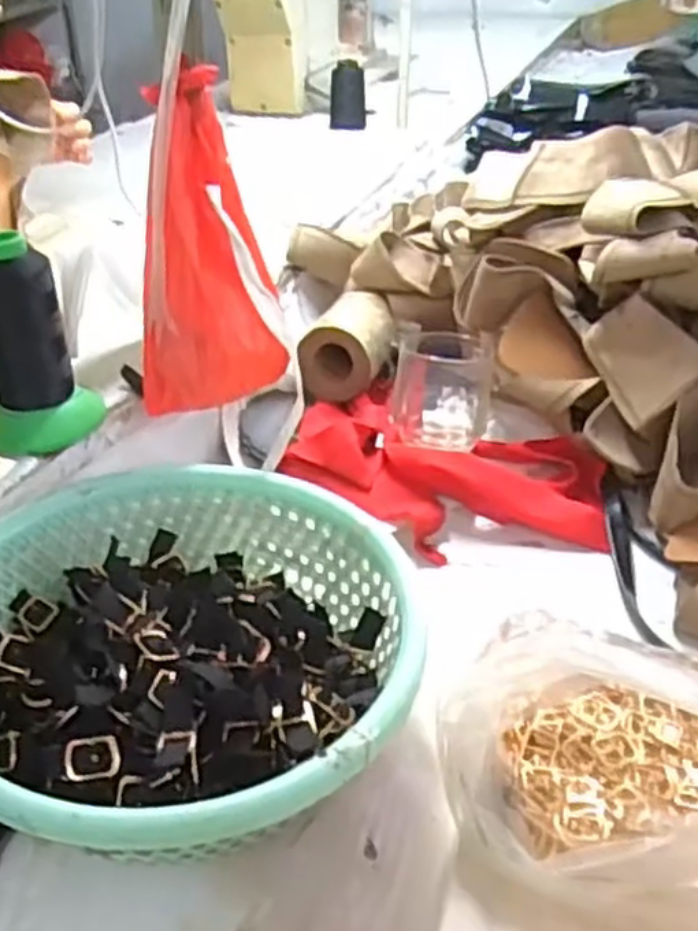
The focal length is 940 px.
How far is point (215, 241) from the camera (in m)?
0.606
